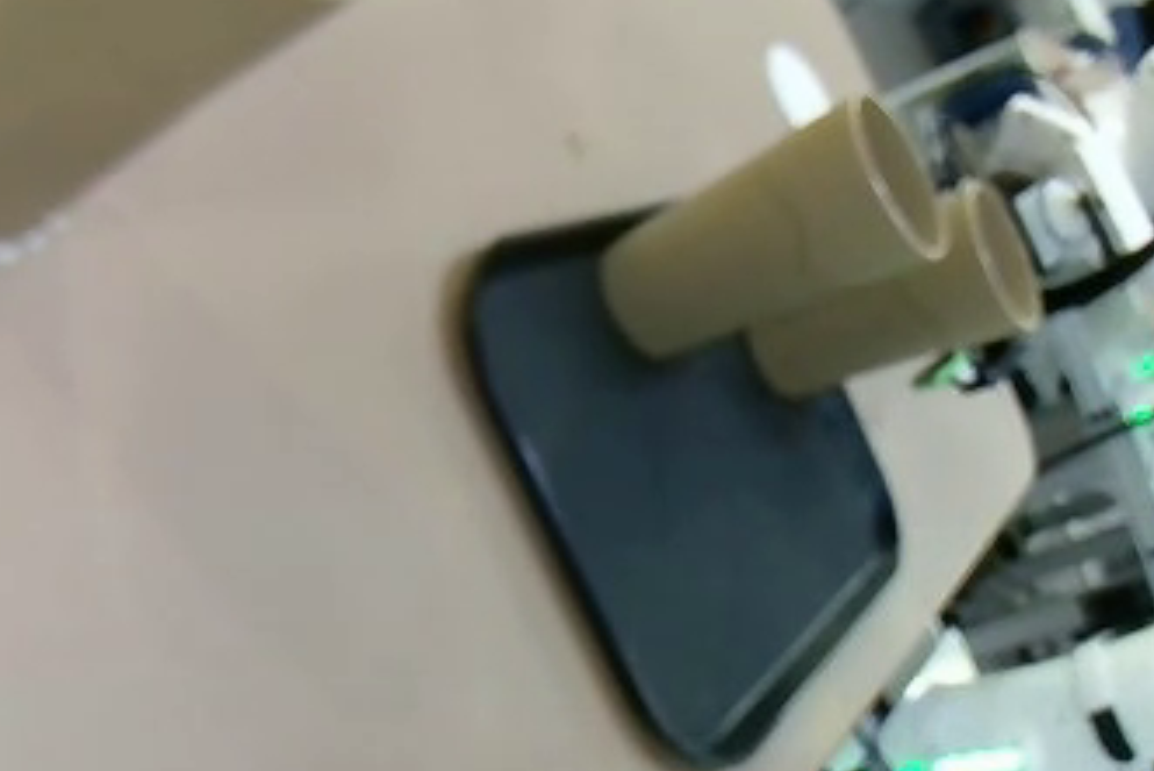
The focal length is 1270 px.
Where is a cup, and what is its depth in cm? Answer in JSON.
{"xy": [831, 211], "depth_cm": 55.3}
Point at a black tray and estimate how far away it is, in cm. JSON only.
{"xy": [716, 511], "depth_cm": 65.9}
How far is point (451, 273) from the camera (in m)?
0.540
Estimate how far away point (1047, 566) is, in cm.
307.4
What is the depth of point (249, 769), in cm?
37.7
